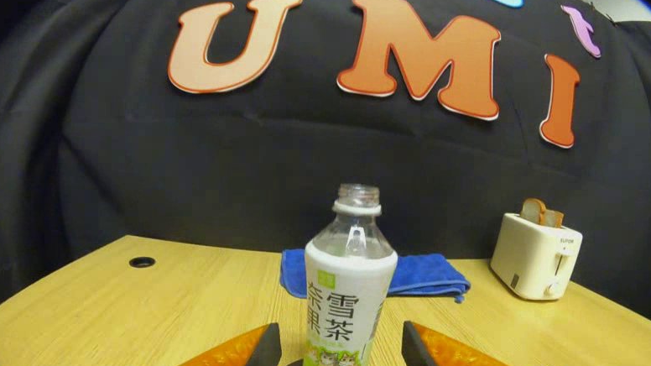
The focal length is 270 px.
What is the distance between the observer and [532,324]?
27.5cm

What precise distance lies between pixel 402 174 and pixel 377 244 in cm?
39.8

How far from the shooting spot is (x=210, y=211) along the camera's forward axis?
0.53 m

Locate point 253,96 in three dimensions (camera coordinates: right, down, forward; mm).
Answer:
(-141, -195, 494)

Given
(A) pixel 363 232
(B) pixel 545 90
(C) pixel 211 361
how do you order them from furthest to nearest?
(B) pixel 545 90 → (A) pixel 363 232 → (C) pixel 211 361

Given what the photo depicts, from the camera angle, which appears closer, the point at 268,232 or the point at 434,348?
the point at 434,348

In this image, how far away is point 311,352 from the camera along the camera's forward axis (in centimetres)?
14.7

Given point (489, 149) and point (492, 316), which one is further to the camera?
point (489, 149)

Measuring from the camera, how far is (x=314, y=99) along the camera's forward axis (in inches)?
19.35

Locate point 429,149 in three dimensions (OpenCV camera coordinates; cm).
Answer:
(20.7, -8.1, 50.4)

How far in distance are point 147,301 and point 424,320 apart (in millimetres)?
410

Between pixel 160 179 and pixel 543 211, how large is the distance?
81.9 cm

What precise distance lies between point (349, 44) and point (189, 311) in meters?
0.59

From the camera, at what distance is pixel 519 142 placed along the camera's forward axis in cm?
49.9

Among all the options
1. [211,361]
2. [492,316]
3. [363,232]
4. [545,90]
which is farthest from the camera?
[545,90]

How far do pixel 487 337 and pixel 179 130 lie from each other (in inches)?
27.34

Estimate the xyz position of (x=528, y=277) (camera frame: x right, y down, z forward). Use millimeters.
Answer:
(379, 186, 362)

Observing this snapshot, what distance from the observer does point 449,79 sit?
0.48 m

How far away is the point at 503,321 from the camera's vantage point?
30.0 centimetres

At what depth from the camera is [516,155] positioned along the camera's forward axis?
0.51m

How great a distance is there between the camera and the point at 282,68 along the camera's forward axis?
0.49 m

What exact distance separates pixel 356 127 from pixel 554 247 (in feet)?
1.48

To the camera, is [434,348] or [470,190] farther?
[470,190]
